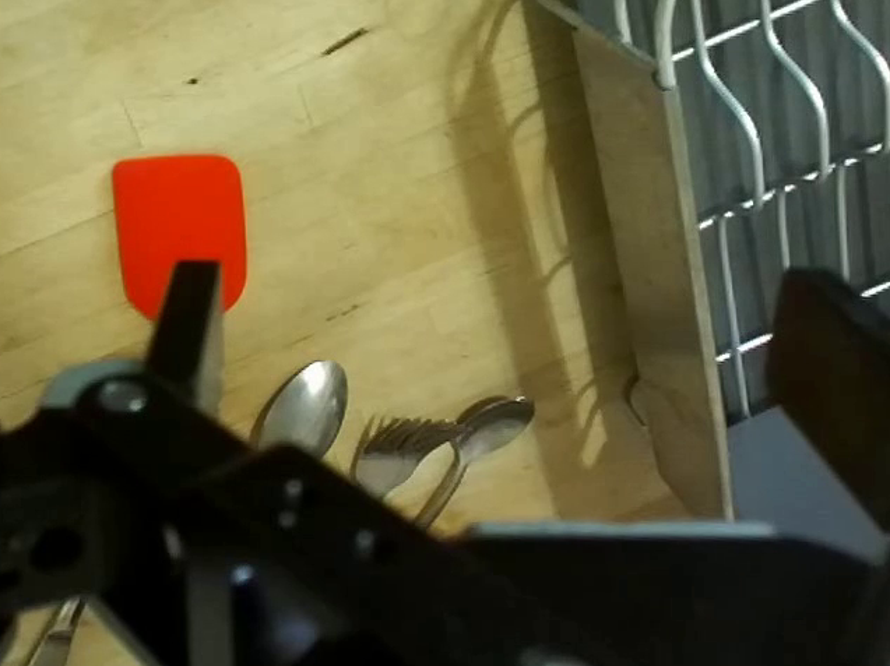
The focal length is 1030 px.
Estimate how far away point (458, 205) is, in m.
0.49
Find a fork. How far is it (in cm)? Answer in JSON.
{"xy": [393, 460], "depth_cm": 55.2}
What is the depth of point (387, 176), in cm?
47.2
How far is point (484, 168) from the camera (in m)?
0.48
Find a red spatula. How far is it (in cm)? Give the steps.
Pixel: (182, 221)
Edges: (119, 240), (245, 230)
Apparent span = √((245 - 119)² + (240 - 230)²) = 126 px
True span ≈ 5.6 cm
Distance from the camera = focal length · true span / apparent span = 1030 · 5.6 / 126 = 45.8 cm
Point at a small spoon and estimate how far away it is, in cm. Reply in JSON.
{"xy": [493, 426], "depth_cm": 54.2}
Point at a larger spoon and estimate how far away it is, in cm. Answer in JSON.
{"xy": [306, 404], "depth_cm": 51.6}
